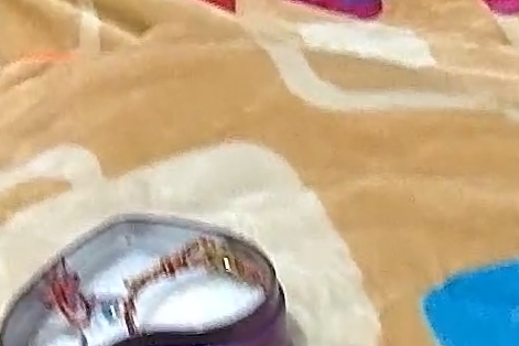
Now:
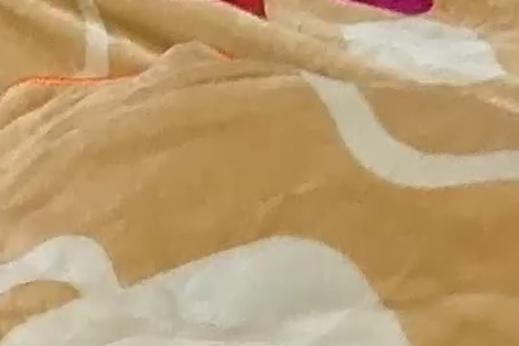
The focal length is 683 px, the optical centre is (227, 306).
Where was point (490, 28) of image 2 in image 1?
[428, 29]
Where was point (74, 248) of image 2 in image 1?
[69, 154]
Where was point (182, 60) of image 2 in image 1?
[162, 32]
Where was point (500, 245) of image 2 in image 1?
[396, 147]
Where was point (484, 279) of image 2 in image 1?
[381, 167]
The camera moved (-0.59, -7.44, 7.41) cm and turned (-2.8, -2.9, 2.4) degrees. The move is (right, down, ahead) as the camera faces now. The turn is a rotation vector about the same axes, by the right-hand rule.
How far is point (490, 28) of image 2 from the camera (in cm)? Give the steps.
In image 1: (428, 29)
Lens distortion: too large to triangulate
Depth by eye: about 51.1 cm
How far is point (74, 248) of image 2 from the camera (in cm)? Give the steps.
In image 1: (69, 154)
Lens distortion: too large to triangulate
Depth by eye: about 29.5 cm
